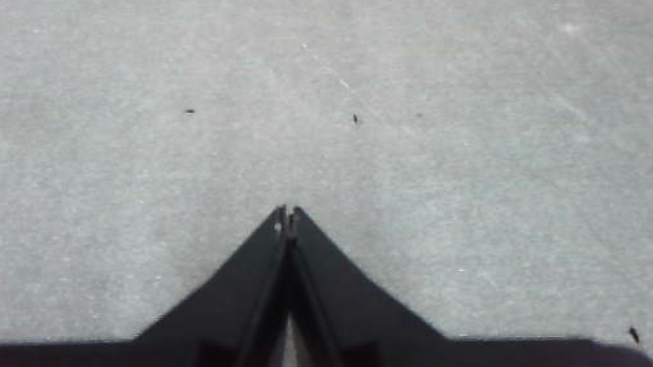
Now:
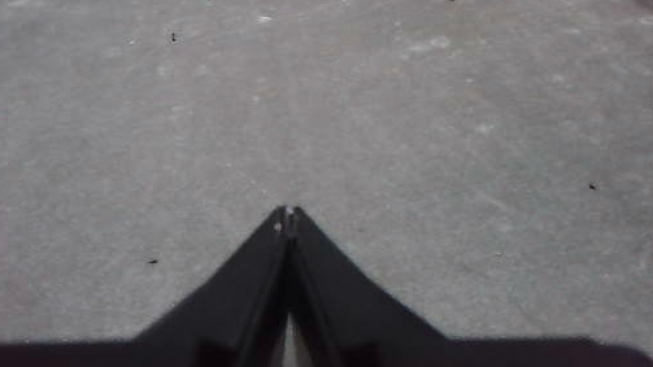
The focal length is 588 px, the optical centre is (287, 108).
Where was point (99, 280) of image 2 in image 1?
[130, 120]
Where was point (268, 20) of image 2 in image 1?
out of view
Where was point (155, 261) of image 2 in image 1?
[191, 110]
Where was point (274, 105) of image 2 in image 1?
out of view
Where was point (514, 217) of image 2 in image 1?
[593, 128]
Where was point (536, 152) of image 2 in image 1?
[626, 63]
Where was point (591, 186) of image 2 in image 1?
out of view
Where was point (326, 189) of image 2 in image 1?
[385, 66]
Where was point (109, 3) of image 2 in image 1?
out of view
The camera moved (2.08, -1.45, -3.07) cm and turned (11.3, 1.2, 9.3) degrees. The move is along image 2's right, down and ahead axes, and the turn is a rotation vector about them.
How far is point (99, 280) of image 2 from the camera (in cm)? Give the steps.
In image 1: (130, 120)
Lens distortion: small
With the camera's turn undone = (130, 120) rotated by (-11.3, -1.2, -9.3) degrees = (126, 265)
Parallax in x = 126 - 99 = 27 px
Pixels from centre = 126 - 287 = -161 px
Depth = (focal length * move right - pixels from centre * move ahead) / parallax = (588 * 2.08 - (-161) * (-3.07)) / 27 = (1223.04 - 494.27) / 27 = 728.77 / 27 = 27.0 cm
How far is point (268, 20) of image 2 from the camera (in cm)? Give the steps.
In image 1: out of view, so can't triangulate
Depth by eye ≈ 49.6 cm
